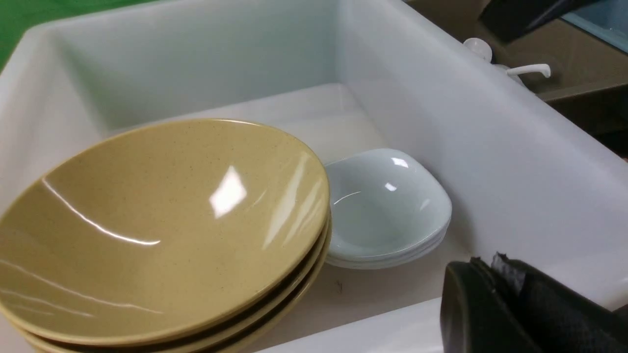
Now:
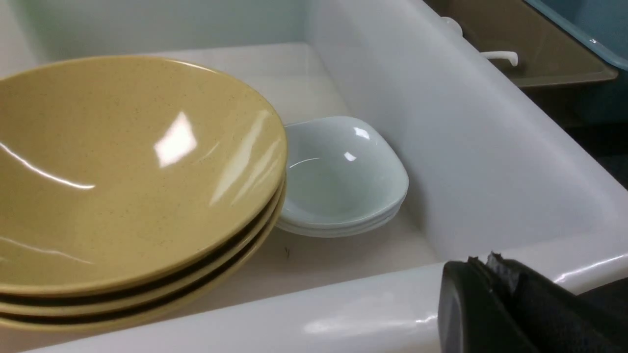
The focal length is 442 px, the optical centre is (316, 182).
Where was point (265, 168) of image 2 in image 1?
[310, 208]
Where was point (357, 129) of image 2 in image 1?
[395, 159]
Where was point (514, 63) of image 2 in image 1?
[547, 74]
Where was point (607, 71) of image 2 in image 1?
out of view
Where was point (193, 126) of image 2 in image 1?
[241, 176]
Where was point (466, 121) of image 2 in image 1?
[500, 142]
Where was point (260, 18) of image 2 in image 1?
[293, 66]
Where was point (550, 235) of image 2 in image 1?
[598, 246]
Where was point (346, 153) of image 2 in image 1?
[387, 184]
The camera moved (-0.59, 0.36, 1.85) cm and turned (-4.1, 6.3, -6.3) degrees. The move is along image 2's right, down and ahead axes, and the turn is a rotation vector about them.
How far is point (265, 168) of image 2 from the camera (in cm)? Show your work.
Same point in image 1: (310, 208)
Lens distortion: small
Corrected for the turn = (310, 208) rotated by (4.1, -6.3, 6.3) degrees = (260, 173)
Disparity in x = 260 - 265 = -5 px, too small to triangulate
Estimated depth ~ 30.3 cm
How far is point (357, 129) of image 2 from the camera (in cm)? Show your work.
Same point in image 1: (395, 159)
Lens distortion: small
Corrected for the turn = (395, 159) rotated by (4.1, -6.3, 6.3) degrees = (350, 134)
Disparity in x = 350 - 357 = -7 px, too small to triangulate
Estimated depth ~ 42.0 cm
